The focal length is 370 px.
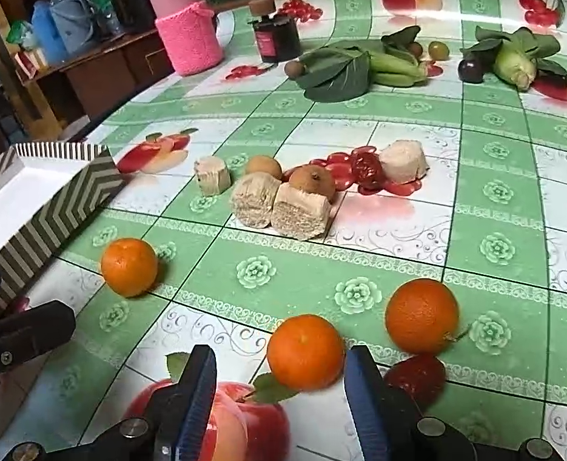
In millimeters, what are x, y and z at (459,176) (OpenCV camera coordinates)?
(115, -37, 226)

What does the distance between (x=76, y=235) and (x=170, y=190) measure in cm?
8.8

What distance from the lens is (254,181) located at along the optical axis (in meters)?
0.218

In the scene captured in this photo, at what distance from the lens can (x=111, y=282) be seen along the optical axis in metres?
0.196

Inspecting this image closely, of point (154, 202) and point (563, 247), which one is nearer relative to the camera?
point (563, 247)

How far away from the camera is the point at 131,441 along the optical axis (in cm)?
6.7

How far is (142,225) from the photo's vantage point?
26.1 cm

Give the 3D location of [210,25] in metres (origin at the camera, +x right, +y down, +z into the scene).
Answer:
(-0.105, -0.304, 0.486)

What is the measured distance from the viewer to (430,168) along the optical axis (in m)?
0.237

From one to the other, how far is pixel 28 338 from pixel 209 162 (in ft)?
0.603

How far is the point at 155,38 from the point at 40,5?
2.291 ft

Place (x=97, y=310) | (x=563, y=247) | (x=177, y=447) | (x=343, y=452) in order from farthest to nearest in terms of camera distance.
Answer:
(x=97, y=310), (x=563, y=247), (x=343, y=452), (x=177, y=447)

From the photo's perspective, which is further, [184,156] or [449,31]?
[449,31]

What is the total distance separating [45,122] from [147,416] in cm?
239.3

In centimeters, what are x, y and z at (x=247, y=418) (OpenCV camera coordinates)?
(-1.5, 7.8, 14.1)

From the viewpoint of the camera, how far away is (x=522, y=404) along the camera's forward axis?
11.8 cm

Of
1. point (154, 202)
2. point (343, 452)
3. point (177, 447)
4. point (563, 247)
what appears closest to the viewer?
point (177, 447)

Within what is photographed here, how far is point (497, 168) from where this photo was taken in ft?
0.736

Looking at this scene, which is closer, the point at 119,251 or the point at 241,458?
the point at 241,458

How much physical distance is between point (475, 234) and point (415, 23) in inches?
16.51

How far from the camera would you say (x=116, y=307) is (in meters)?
0.204

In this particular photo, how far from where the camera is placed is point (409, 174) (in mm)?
223

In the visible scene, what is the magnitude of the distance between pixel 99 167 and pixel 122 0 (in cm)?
143.1
